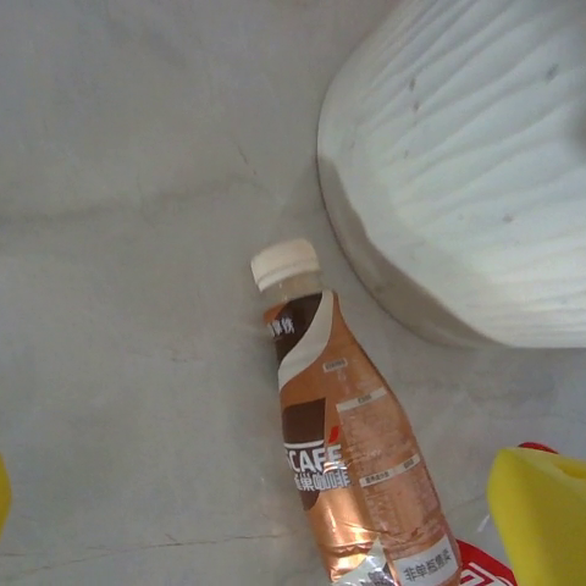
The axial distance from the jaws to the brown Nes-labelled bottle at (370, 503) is 7 centimeters.
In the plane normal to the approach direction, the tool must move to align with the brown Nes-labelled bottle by 5 centimeters right and 9 centimeters down.
